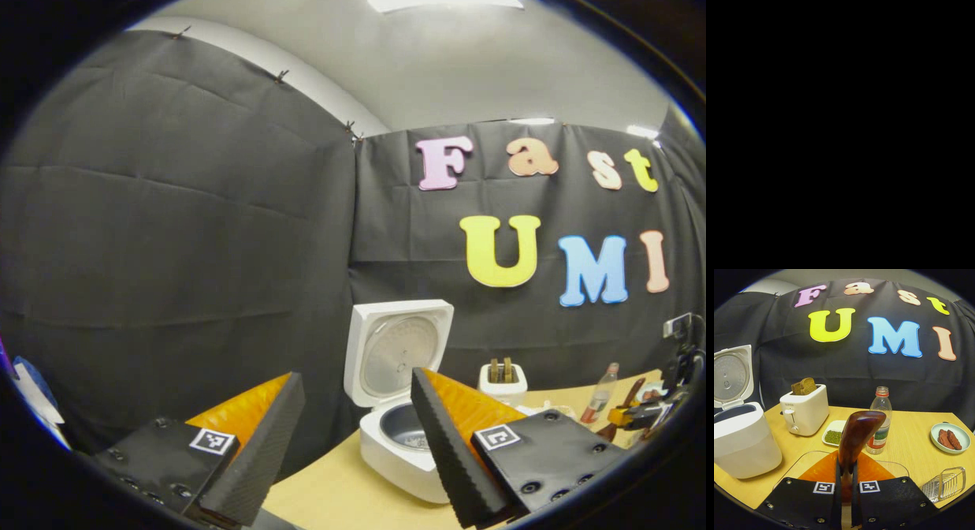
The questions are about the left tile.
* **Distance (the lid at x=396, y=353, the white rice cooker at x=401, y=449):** 0.229 metres
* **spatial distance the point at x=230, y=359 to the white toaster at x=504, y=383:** 0.795 metres
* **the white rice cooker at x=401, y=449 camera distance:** 0.326 metres
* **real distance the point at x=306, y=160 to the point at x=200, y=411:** 1.143 metres
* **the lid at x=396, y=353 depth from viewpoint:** 0.484 metres
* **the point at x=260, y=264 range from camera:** 0.791 metres
